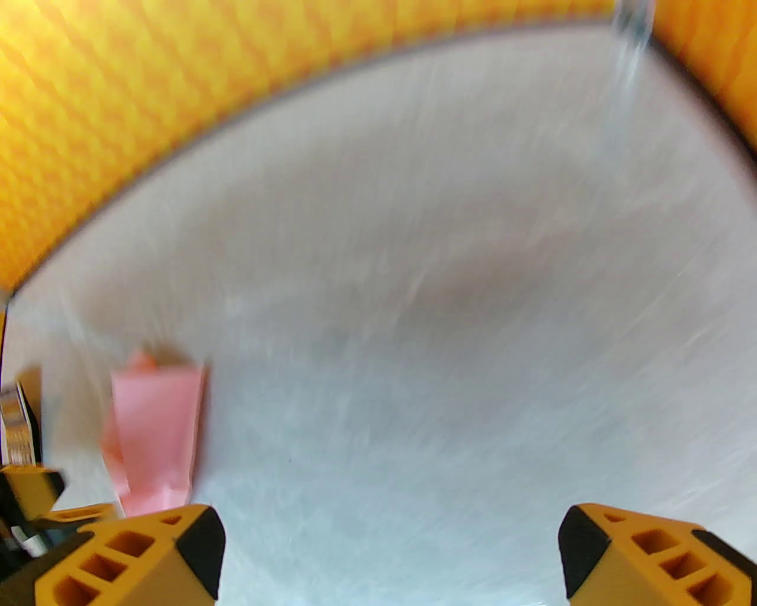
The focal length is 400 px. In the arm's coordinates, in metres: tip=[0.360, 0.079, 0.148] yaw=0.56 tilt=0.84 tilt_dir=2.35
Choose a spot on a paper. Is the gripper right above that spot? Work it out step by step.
Paper: at (148, 442)
Spot straight below the gripper: (449, 485)
Gap right in the image ≈ -0.237 m
Gap up in the image ≈ 0.018 m
Image right, in the arm's axes = (cos(yaw), sin(yaw)) = (cos(0.56), sin(0.56)) = (0.847, 0.531)
Image up, in the arm's axes = (-sin(yaw), cos(yaw)) = (-0.531, 0.847)
Move = gap right * image right + gap up * image up = -0.237 * (0.847, 0.531) + 0.018 * (-0.531, 0.847) = (-0.210, -0.111) m
Target = tip + move = (0.360, 0.079) + (-0.210, -0.111) = (0.150, -0.032) m
Distance to move = sqrt((-0.210)^2 + (-0.111)^2) = 0.238 m
Lined up (within 0.02 m)? 0.238 >= 0.02, so no
